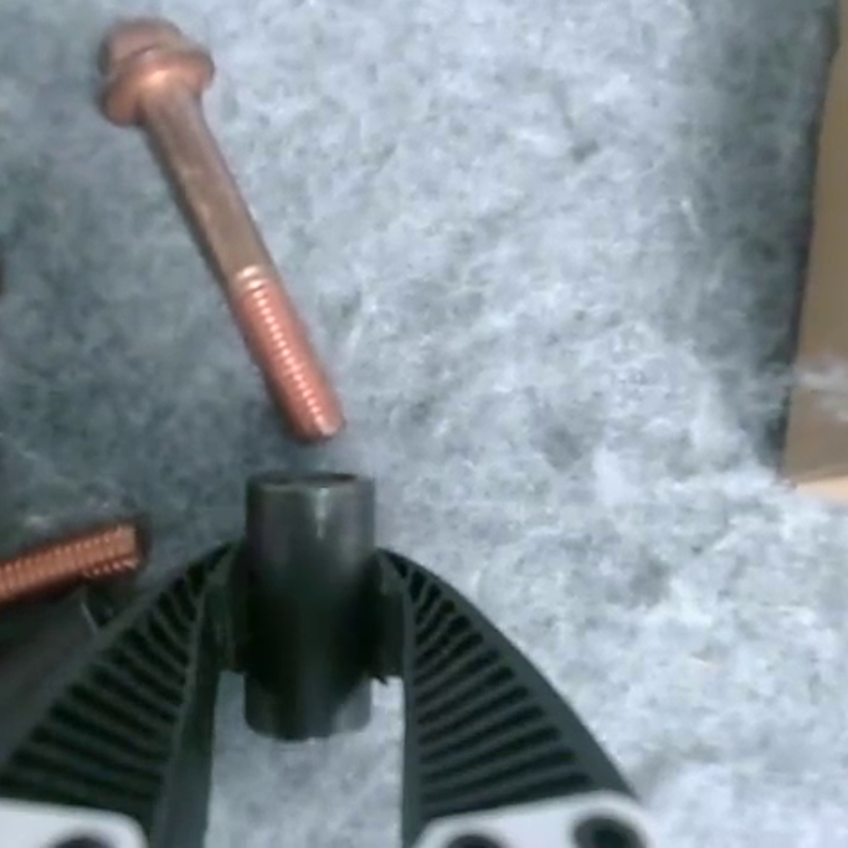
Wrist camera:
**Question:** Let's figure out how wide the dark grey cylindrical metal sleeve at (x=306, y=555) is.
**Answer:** About 1.8 cm

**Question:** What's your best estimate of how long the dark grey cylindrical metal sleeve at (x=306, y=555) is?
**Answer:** About 3.5 cm

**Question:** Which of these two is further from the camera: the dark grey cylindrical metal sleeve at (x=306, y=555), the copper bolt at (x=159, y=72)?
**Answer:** The copper bolt

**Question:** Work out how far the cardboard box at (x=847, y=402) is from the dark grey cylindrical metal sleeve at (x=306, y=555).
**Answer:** About 8.5 cm

